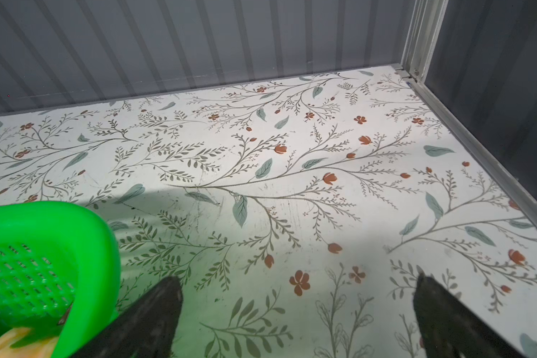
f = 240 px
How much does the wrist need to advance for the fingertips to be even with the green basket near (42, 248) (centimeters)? roughly 4.5 cm
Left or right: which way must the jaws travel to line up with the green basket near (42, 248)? left
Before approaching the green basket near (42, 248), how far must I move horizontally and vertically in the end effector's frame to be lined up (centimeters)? left by 15.3 cm, down by 2.7 cm
